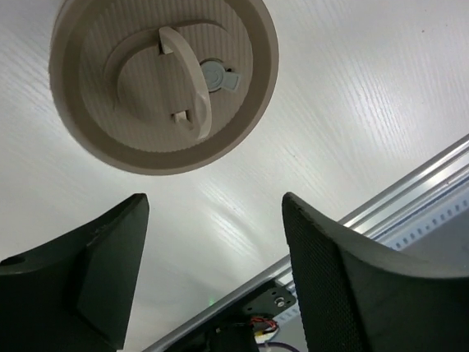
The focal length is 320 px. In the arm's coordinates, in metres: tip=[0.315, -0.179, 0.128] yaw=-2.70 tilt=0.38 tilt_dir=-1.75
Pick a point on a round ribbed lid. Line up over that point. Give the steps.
Round ribbed lid: at (163, 63)
Going straight down, the gripper lands at: (193, 146)
Gap right in the picture ~ -0.014 m
Gap up in the picture ~ 0.053 m
Picture right, in the arm's axes = (cos(yaw), sin(yaw)) = (cos(-2.70), sin(-2.70)) = (-0.904, -0.427)
Picture up, in the arm's axes = (-sin(yaw), cos(yaw)) = (0.427, -0.904)
Move = gap right * picture right + gap up * picture up = -0.014 * (-0.904, -0.427) + 0.053 * (0.427, -0.904) = (0.035, -0.042) m
Goal = tip + move = (0.315, -0.179) + (0.035, -0.042) = (0.350, -0.221) m
Distance to move = sqrt(0.035**2 + (-0.042)**2) = 0.055 m
Lined up to begin with (within 0.02 m)? 0.055 >= 0.02, so no
